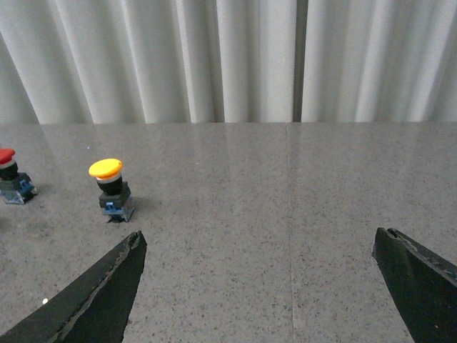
Q: When the yellow button is moved to the red cap at (x=7, y=153), does it go right or left in the photo?
Options: left | right
A: left
Q: After the gripper moves 10 cm in its pointing direction, are the fingertips short of the point level with the yellow button?
Options: No | Yes
A: Yes
